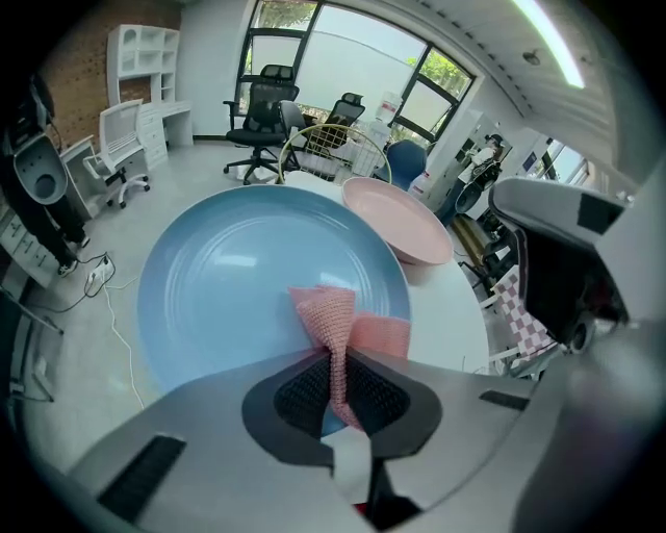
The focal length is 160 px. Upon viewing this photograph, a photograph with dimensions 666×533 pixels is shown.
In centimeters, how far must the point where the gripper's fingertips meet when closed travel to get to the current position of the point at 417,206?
35.7

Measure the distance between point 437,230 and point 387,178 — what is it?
128.8cm

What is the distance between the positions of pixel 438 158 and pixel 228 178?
3039 mm

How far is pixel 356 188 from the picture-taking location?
30.8 cm

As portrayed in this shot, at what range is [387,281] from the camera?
0.158m

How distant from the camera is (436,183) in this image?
2.102 metres

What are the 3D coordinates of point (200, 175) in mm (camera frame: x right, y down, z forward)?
(-1406, -972, 1198)

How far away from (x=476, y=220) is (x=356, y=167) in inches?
99.32

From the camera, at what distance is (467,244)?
6.540 feet

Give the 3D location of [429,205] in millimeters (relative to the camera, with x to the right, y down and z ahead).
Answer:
(1660, -1108, 2427)

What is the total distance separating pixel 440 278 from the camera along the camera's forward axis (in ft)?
0.884

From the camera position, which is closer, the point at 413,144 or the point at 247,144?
the point at 247,144

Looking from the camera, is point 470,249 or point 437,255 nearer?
point 437,255

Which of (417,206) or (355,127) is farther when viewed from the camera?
(355,127)

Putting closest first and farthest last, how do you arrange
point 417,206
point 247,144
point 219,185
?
point 417,206
point 247,144
point 219,185

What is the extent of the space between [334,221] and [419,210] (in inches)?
10.74

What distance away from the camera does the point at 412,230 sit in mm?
316

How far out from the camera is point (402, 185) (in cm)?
132.8

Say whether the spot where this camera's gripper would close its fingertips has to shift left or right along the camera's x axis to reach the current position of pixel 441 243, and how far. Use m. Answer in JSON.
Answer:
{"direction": "right", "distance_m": 0.218}

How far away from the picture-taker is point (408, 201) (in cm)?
34.0

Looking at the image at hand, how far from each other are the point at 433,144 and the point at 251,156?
2953 millimetres

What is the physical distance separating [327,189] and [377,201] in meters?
0.438

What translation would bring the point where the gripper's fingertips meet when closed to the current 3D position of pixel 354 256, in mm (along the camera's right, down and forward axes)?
(13, -66, 57)

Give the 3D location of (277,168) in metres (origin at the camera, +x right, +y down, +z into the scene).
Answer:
(-0.646, -1.123, 1.529)

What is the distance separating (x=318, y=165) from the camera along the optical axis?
39.80 inches

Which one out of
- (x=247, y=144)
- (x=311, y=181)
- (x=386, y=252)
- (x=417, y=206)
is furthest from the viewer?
(x=247, y=144)
